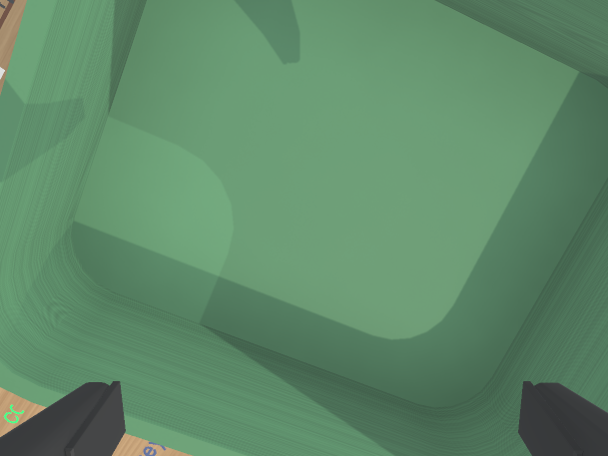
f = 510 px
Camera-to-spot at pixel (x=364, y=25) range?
18.7 cm
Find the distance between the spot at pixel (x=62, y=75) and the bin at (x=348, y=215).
11.2 cm
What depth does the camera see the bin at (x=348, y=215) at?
20.5 cm
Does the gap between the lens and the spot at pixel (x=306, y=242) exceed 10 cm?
Yes
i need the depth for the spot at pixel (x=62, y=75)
13.8 cm
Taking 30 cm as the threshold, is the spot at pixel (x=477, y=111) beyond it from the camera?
No
